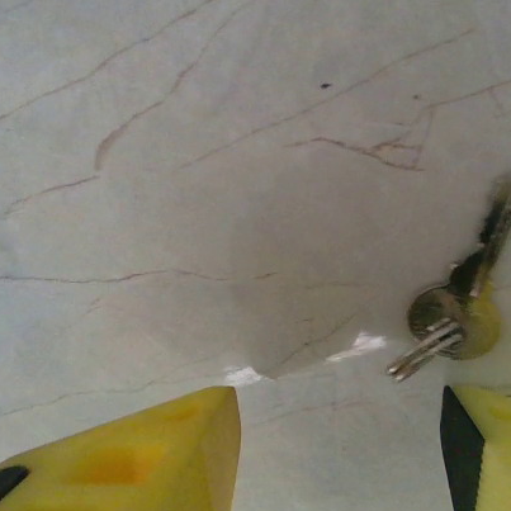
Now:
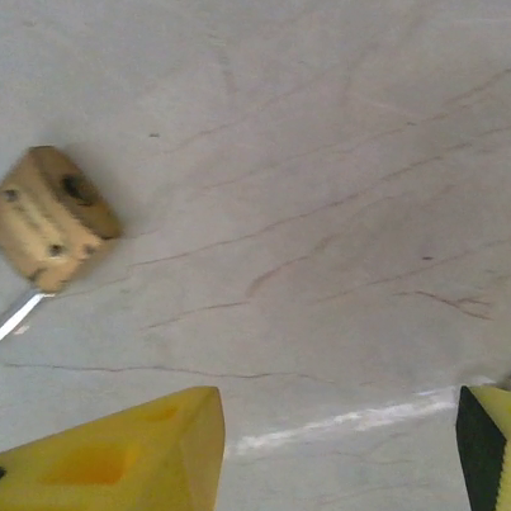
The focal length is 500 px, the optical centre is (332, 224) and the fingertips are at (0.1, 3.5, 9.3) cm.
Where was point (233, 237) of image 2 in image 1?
[60, 84]
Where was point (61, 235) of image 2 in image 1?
out of view
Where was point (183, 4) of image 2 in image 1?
out of view
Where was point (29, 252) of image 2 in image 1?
out of view
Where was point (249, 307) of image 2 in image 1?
[100, 184]
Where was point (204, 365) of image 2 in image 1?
[61, 270]
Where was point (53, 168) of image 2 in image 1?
out of view
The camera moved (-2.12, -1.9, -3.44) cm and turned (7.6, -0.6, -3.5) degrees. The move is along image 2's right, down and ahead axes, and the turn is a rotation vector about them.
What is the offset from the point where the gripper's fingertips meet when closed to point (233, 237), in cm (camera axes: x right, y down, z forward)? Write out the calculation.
Match in image 1: (60, 84)
Lens distortion: small
Corrected for the turn = (60, 84) rotated by (-7.6, 0.6, 3.5) degrees = (81, 138)
Parallax in x = 81 − 233 = -152 px
Pixels from centre = 81 − 332 = -251 px
Depth = (focal length × move right − pixels from centre × move ahead) / parallax = (500 × (-2.12) − (-251) × (-3.44)) / (-152) = (-1060 − 863.44) / (-152) = -1923.44 / (-152) = 12.7 cm
Right of the camera = (x − centre x) × depth / focal length = (233 − 332) × 12.7 / 500 = -2.5 cm
Down from the camera = (y − centre y) × depth / focal length = (237 − 224) × 12.7 / 500 = 0.3 cm
From the fingertips = (right, down, depth) − fingertips = (-2.5, 0.3, 12.7) − (0.1, 3.5, 9.3) = (-2.6, -3.2, 3.4) cm
Between the fingers? no
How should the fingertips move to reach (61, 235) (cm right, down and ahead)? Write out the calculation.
Match in image 1: out of view, so can't triangulate
Depth ≈ 12.1 cm
Right of the camera = (x − centre x) × depth / focal length = (61 − 332) × 12.1 / 500 = -6.6 cm
Down from the camera = (y − centre y) × depth / focal length = (235 − 224) × 12.1 / 500 = 0.3 cm
From the fingertips = (right, down, depth) − fingertips = (-6.6, 0.3, 12.1) − (0.1, 3.5, 9.3) = (-6.7, -3.2, 2.8) cm
Between the fingers? no
